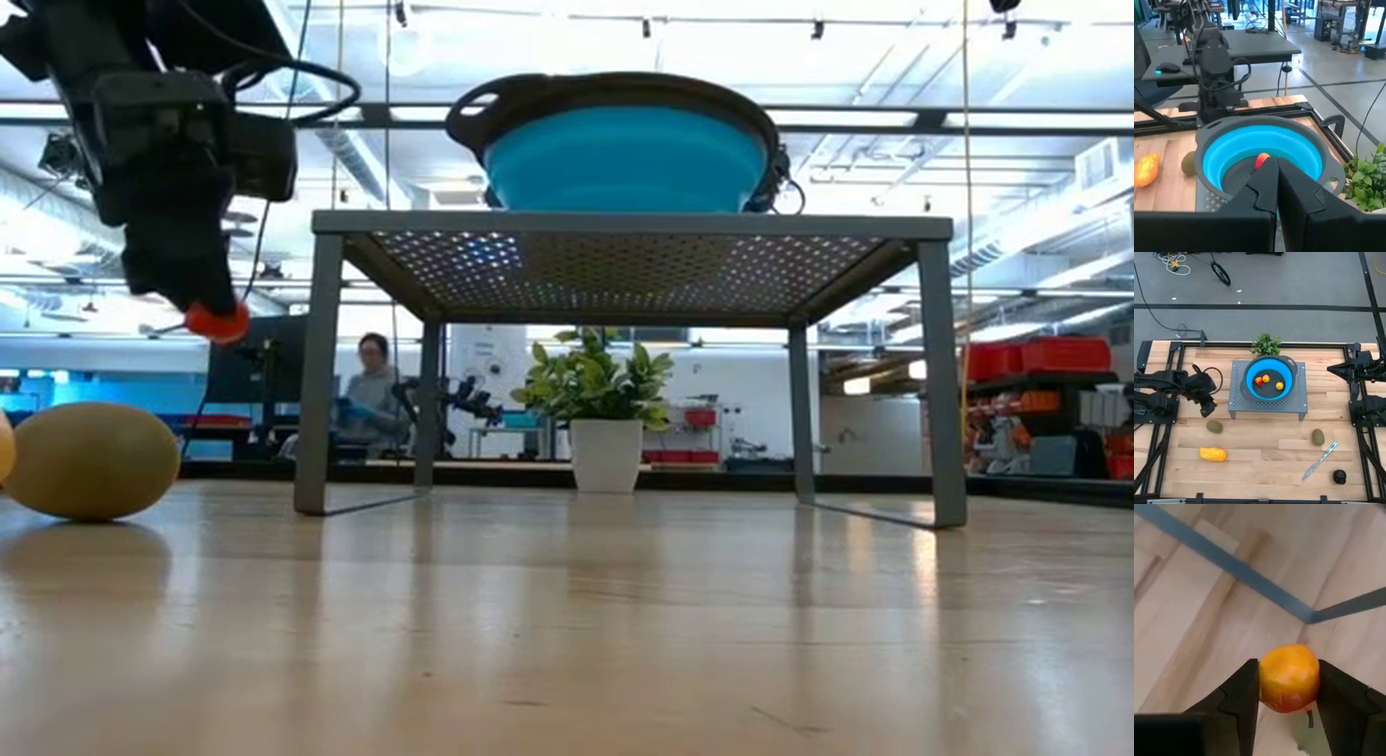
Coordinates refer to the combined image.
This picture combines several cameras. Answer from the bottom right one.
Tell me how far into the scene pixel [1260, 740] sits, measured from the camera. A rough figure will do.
20 centimeters
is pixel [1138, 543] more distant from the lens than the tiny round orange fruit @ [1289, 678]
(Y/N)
Y
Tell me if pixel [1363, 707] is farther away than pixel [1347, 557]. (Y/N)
N
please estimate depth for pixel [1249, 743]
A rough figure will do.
8 centimeters
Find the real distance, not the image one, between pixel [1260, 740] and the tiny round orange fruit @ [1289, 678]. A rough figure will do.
14 centimeters
